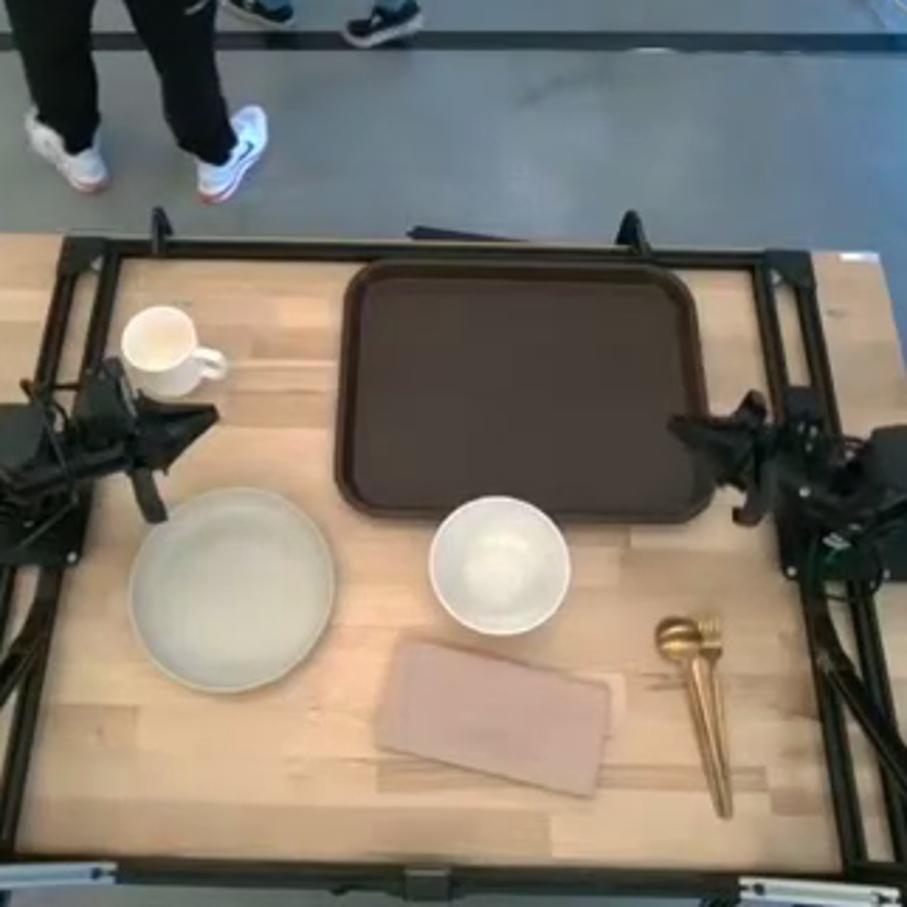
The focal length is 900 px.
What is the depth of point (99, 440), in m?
0.846
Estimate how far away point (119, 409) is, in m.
0.831
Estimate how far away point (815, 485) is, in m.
0.842
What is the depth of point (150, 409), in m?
0.895
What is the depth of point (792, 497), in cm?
85.2
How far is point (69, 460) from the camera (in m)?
0.859
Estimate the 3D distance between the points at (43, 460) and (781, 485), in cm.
66.1
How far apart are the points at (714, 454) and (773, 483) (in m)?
0.088
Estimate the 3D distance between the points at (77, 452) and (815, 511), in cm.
70.6
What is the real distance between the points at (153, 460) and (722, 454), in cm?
55.1
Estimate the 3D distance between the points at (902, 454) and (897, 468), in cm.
1.7
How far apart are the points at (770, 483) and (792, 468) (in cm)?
7.8
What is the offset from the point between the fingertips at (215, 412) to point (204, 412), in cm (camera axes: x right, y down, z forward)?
-1.1, 0.0, -0.2
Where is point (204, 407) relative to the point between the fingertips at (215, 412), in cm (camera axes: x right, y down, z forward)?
-1.0, -0.6, -0.5
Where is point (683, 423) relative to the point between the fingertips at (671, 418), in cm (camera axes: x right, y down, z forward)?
0.7, 0.5, -1.3
